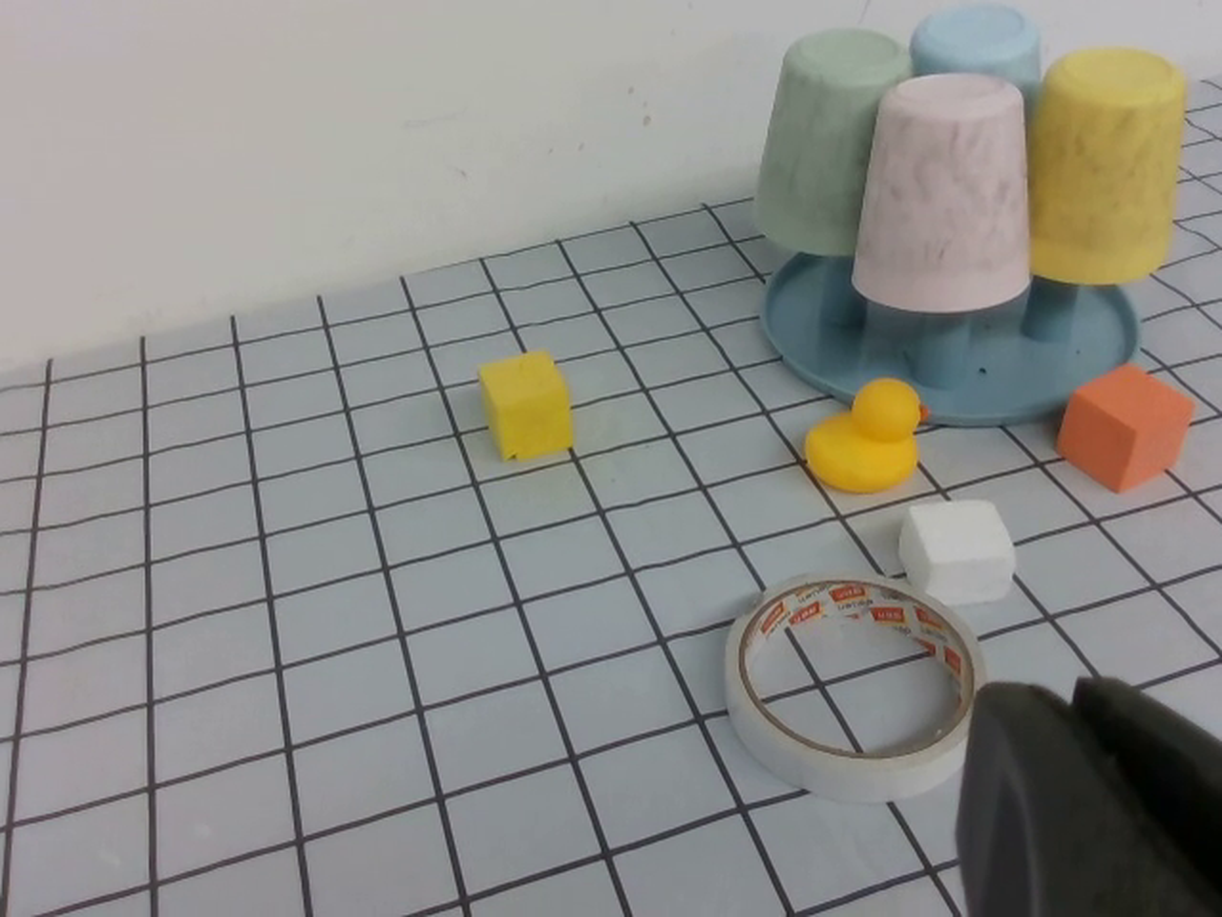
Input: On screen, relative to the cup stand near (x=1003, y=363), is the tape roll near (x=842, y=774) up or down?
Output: down
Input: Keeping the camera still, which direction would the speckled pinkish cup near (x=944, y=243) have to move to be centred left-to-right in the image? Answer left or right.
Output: left
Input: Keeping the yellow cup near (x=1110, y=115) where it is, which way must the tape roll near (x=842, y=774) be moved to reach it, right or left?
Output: right
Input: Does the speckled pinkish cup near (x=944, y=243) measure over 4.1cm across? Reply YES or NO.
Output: YES
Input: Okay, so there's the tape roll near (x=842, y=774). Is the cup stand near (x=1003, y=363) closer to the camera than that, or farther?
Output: farther
